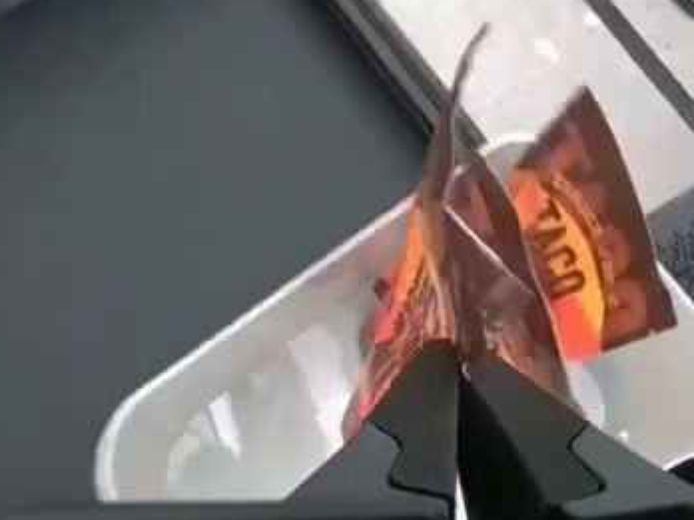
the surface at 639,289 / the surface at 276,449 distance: 154 mm
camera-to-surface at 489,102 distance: 1397 mm
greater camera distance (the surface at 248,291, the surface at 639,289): The surface at 248,291
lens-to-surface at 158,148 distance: 299 mm
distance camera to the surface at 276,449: 267 mm
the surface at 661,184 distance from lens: 1434 mm
